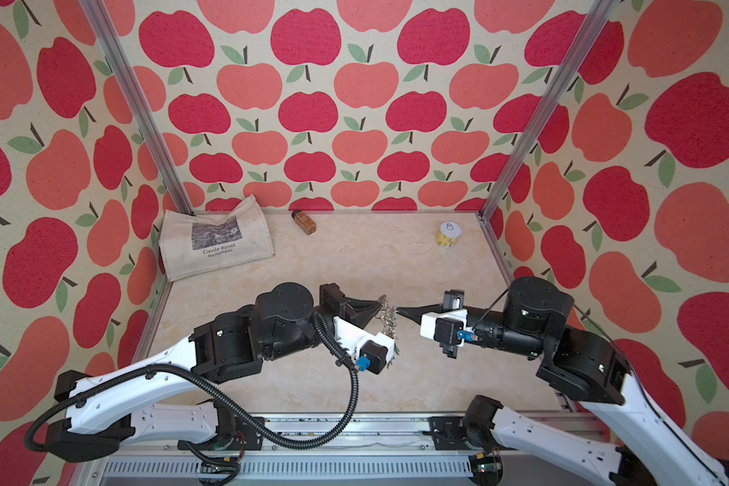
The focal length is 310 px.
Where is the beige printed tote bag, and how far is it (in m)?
(191, 245), 1.033 m
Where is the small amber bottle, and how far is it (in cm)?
(304, 221), 116.1 cm
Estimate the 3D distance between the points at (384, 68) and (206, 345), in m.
0.859
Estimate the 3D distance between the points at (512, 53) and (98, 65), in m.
1.088
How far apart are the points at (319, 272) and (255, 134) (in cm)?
51.0
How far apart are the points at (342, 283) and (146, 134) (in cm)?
79.0
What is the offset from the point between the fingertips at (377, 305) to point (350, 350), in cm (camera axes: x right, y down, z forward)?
-5.8, 4.0, -11.0
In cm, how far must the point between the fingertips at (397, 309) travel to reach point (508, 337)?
16.5
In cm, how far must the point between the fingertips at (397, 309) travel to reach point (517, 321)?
18.0
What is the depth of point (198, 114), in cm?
97.3
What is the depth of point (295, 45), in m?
0.849
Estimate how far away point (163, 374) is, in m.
0.402
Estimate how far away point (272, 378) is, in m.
0.841
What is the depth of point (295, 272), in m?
1.073
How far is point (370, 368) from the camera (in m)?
0.414
